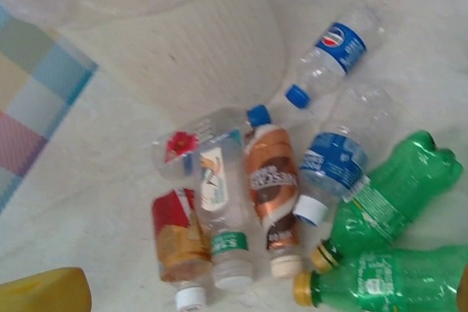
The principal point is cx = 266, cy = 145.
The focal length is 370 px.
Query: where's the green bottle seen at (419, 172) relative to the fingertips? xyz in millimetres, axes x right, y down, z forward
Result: [132, -12, 232]
